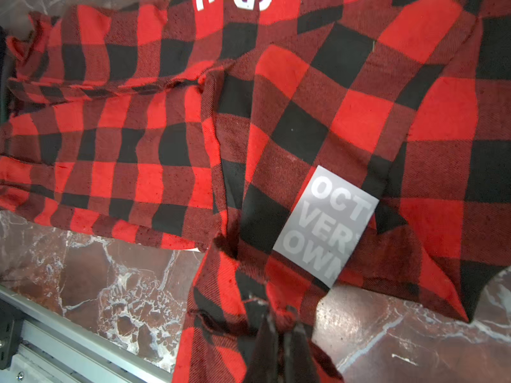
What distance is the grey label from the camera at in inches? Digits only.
6.3
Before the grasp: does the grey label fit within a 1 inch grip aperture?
no
